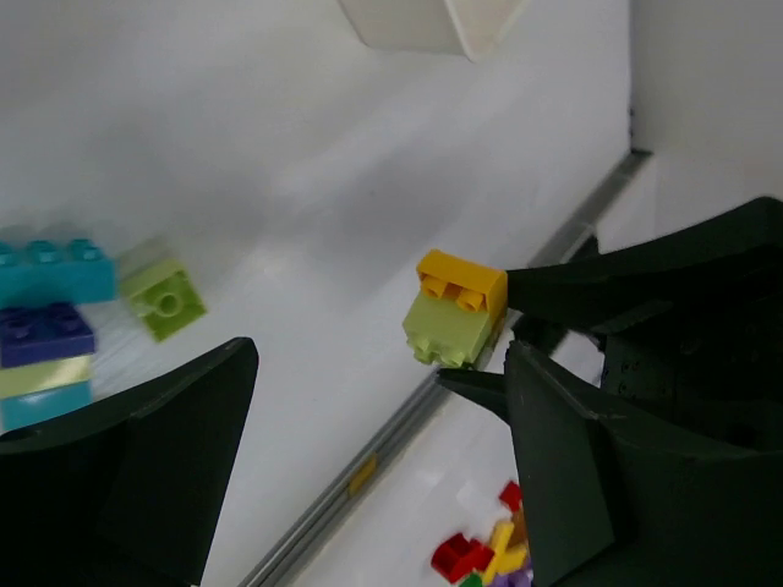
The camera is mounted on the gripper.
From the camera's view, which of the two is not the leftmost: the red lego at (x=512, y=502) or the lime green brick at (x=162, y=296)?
the red lego
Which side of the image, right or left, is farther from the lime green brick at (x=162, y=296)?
right
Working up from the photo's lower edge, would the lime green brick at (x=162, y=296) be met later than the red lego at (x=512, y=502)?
yes
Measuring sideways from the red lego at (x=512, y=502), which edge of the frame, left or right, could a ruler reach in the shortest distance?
right
